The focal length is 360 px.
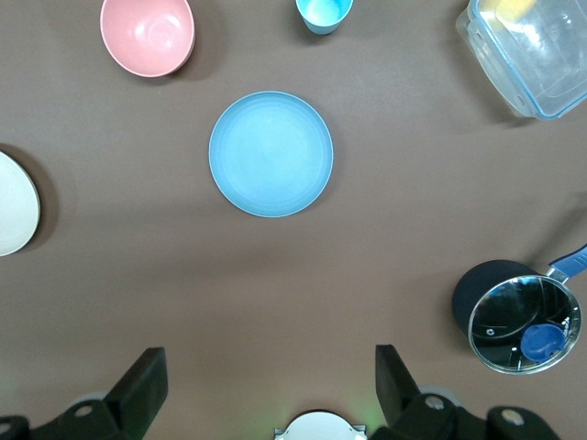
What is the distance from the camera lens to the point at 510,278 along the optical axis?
53.0cm

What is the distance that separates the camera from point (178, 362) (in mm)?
685

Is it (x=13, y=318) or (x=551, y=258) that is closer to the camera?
(x=551, y=258)

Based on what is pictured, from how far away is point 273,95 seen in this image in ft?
1.84

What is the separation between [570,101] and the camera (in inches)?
19.29

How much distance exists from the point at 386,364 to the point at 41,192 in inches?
27.30

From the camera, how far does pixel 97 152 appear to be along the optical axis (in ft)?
1.97

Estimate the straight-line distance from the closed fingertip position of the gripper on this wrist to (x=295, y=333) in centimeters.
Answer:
51.7

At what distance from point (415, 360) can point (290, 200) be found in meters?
0.38

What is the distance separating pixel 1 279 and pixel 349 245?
2.138 ft

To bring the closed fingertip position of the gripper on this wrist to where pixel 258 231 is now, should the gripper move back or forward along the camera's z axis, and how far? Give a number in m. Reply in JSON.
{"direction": "forward", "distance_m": 0.456}

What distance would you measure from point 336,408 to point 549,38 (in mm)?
710

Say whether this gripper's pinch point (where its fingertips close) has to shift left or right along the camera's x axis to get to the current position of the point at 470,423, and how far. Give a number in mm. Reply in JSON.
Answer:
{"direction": "right", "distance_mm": 61}

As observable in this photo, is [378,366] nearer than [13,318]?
Yes

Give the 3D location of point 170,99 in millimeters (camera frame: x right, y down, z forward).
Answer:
(-205, -199, 577)

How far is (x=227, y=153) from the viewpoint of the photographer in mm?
587

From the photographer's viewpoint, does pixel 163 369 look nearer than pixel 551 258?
Yes

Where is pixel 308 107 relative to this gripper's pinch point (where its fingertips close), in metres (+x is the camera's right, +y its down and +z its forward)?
(0.031, -0.239, 0.394)

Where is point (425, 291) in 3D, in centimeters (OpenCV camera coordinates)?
(22.9, 12.4, 62.8)

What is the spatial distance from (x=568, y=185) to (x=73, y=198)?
33.00 inches

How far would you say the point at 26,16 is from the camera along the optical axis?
557 millimetres

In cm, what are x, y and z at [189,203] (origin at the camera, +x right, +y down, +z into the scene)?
(-18.4, -3.2, 61.4)

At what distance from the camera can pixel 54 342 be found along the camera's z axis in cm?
68.7

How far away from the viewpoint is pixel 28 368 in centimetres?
70.3

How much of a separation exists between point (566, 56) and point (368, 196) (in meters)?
0.34

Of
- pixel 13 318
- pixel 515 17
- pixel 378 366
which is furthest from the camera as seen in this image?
pixel 13 318

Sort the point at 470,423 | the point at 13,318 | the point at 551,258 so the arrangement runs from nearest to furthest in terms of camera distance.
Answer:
1. the point at 470,423
2. the point at 551,258
3. the point at 13,318
